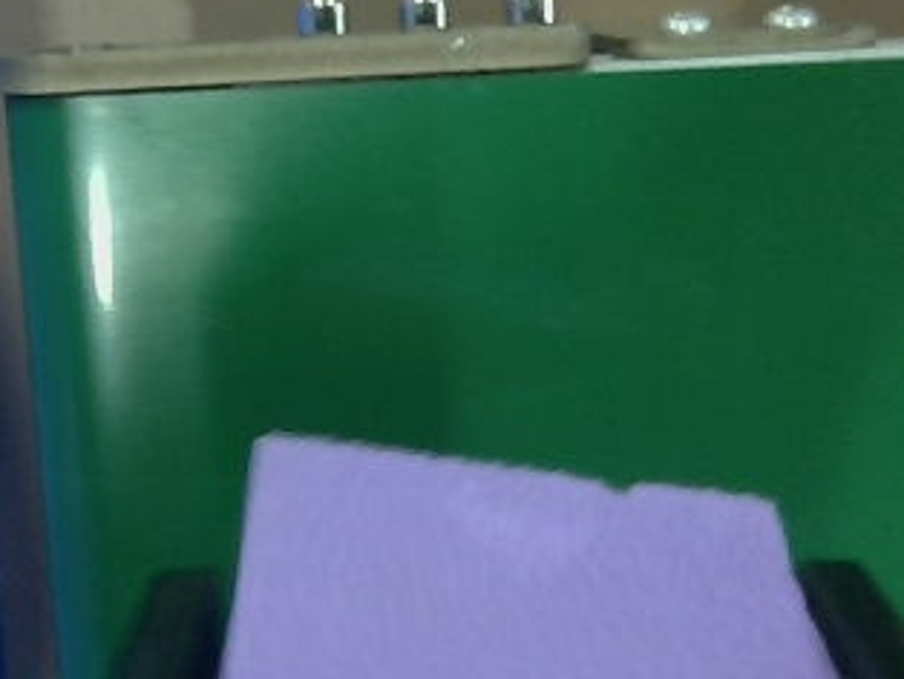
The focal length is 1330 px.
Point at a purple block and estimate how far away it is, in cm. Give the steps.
Position in the image: (479, 651)
Endpoints: (228, 638), (816, 638)
Apparent span = 816 - 228 = 588 px
Real span ≈ 5.7 cm
Distance = focal length · real span / apparent span = 1330 · 5.7 / 588 = 12.9 cm
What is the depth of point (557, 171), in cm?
17.7
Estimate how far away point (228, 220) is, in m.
0.177
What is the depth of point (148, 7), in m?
0.244
